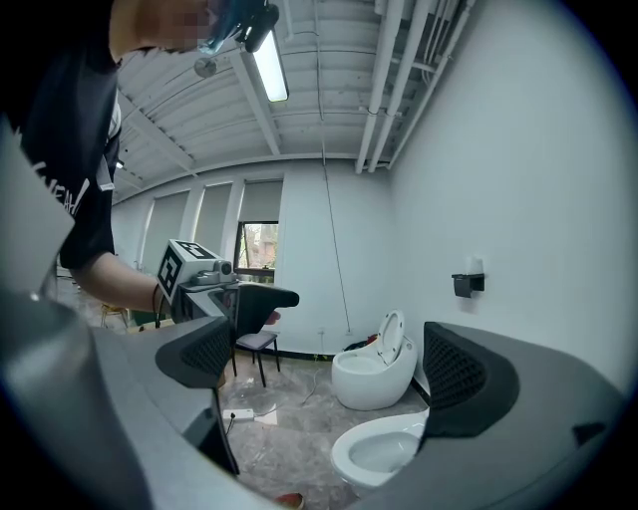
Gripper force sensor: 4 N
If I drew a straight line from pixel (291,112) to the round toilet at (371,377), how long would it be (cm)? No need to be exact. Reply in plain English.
Best guess: 276 cm.

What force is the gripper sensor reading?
The gripper force sensor reads 4 N.

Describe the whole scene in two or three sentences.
A room with pale walls, a grey floor and exposed ceiling pipes has two toilets on the floor, with a chair and tall windows further back. A person in a dark short-sleeved shirt stands on the left, near a device with a cube on it. Dark gripper jaws fill the lower part of the view.

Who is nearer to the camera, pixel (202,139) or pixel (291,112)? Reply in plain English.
Closer: pixel (291,112)

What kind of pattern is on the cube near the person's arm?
It has blocky black and white square markers on its faces.

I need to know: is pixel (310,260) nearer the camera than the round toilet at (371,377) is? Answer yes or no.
No.

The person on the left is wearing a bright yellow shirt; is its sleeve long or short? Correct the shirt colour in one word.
Black

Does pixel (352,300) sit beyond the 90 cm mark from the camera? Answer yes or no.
Yes.

